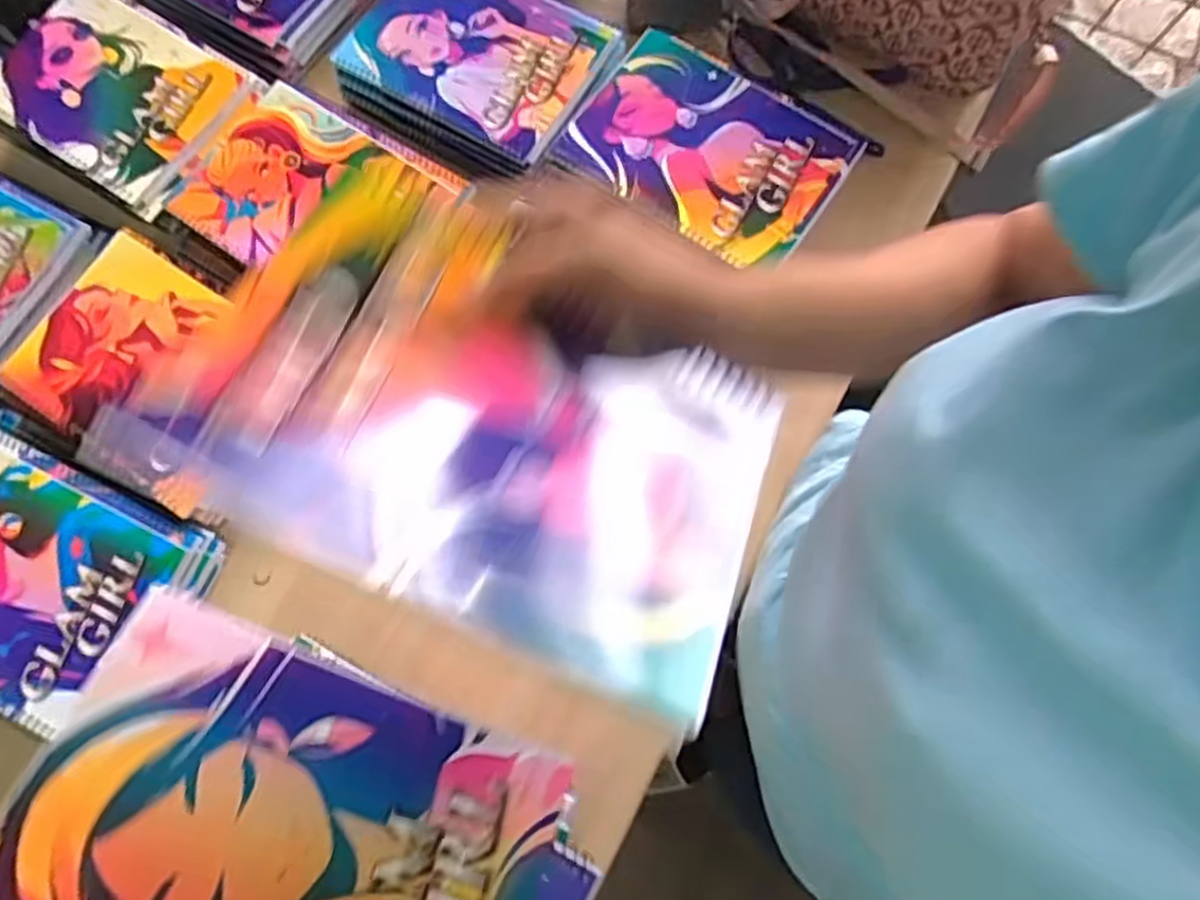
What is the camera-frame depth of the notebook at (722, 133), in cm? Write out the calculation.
Edge pixels: (591, 92), (819, 215)
Actual size across the line of sight ≈ 20.5 cm
Size in the image = √((819 − 591)² + (215 − 92)²) = 259 px
Focal length ≈ 780 px
Distance from the camera = focal length × actual size / size in the image = 780 × 20.5 / 259 = 61.7 cm
